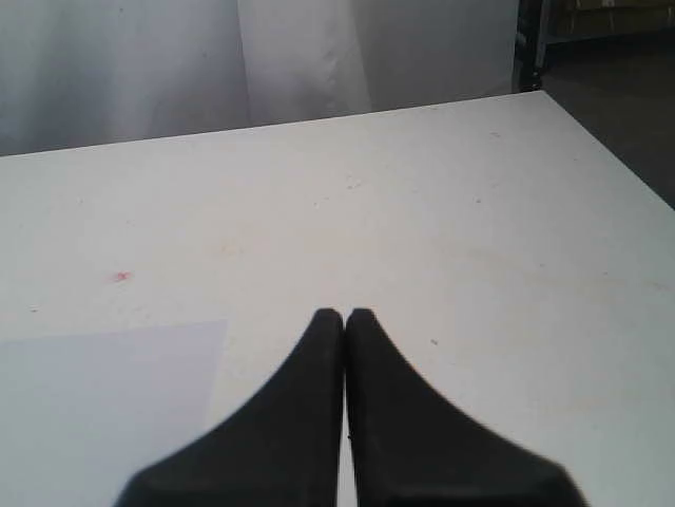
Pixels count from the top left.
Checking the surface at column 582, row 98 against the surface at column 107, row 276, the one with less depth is the surface at column 107, row 276.
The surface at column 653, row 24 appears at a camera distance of 269.3 cm.
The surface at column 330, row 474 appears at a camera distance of 6.1 cm.
